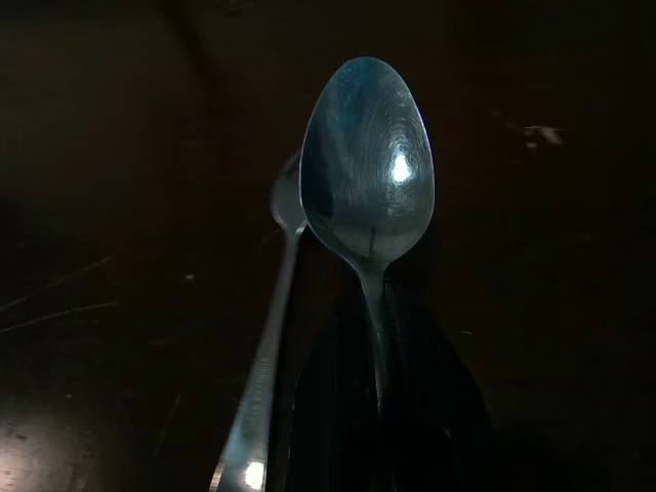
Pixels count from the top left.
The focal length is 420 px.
wondering how long the spoon bowl is
Options: 3.3 centimetres | 0.9 centimetres | 6.3 centimetres | 1.7 centimetres
6.3 centimetres
Teleop here, how wide is the spoon bowl so I can set the jaws?
Options: 5.6 centimetres | 4.0 centimetres
4.0 centimetres
How far away does the spoon bowl sit from the point where this was shot?
Options: 22.8 centimetres | 11.9 centimetres | 3.2 centimetres | 6.2 centimetres
11.9 centimetres
